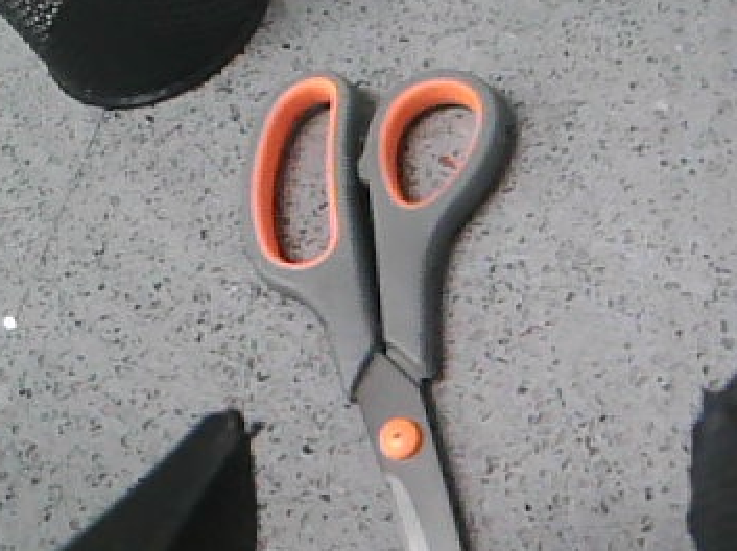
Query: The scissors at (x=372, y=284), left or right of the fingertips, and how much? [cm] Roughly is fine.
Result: 3 centimetres left.
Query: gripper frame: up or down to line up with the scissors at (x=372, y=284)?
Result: Down.
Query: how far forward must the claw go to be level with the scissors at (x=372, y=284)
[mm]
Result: ~144 millimetres.
